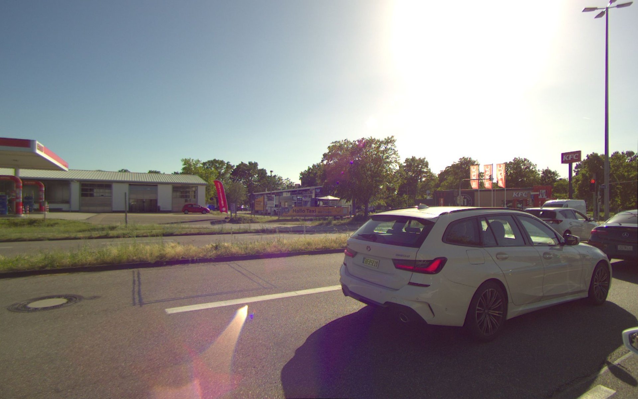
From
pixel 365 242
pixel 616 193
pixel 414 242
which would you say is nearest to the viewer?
pixel 414 242

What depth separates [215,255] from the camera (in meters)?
8.36

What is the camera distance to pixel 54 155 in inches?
1303

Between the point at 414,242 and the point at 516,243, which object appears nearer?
the point at 414,242

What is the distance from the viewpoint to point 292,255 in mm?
9178

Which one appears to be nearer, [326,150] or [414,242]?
[414,242]

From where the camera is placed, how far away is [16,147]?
25.6 meters

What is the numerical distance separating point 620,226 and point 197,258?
10160mm

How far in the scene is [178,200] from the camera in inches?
2099

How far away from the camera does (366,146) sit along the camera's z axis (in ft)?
110

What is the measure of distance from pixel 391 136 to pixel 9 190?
3998cm

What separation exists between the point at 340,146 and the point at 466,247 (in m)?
28.2

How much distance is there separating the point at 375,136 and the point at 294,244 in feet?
85.3

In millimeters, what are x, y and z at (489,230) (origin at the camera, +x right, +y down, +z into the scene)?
(1990, 325, 3867)

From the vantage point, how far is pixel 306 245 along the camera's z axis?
391 inches

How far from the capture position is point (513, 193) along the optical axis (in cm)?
7324

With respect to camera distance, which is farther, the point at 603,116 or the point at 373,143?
the point at 373,143

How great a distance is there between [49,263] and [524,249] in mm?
8635

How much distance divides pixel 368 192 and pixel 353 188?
58.4 inches

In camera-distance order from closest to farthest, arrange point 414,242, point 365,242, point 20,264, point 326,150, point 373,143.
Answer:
point 414,242 < point 365,242 < point 20,264 < point 373,143 < point 326,150

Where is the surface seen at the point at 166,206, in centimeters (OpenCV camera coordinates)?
(-2476, 74, 5220)

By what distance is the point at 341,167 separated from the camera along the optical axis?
1436 inches

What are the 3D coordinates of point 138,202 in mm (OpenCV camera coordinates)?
(-28487, 120, 50927)
